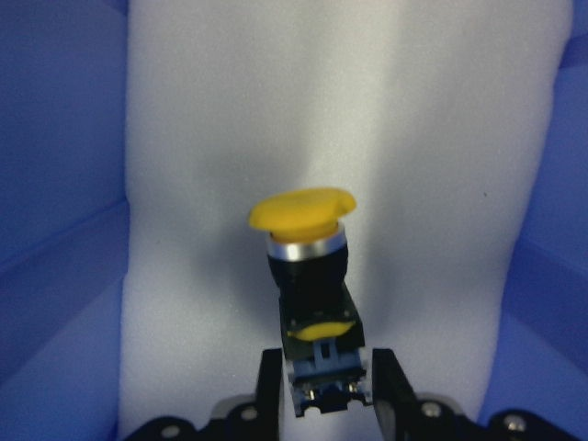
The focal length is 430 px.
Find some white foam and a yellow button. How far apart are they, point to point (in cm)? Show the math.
White foam: pixel (409, 105), depth: about 17.5 cm
Yellow button: pixel (300, 215), depth: about 14.9 cm
Offset in the image plane: about 6.4 cm
Depth offset = 17.5 - 14.9 = 2.6 cm
Straight-line distance = sqrt(offset in the image plane^2 + depth offset^2) = sqrt(6.4^2 + 2.6^2) = 6.9 cm
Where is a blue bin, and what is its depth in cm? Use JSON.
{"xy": [64, 215], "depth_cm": 13.2}
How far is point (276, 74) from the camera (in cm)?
17.1
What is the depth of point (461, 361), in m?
0.204
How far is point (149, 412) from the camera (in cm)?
20.4
